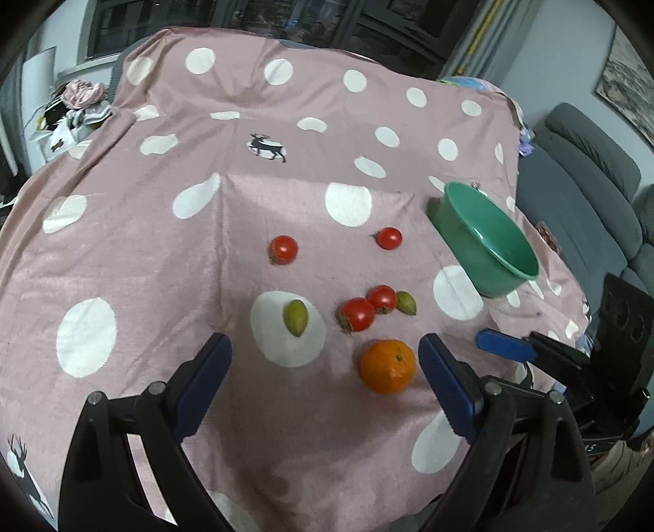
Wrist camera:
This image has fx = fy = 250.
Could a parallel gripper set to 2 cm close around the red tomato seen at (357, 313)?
No
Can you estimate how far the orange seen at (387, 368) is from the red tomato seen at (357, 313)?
About 5.5 cm
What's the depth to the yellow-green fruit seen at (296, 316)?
About 19.4 cm
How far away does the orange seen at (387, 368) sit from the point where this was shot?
About 16.5 cm
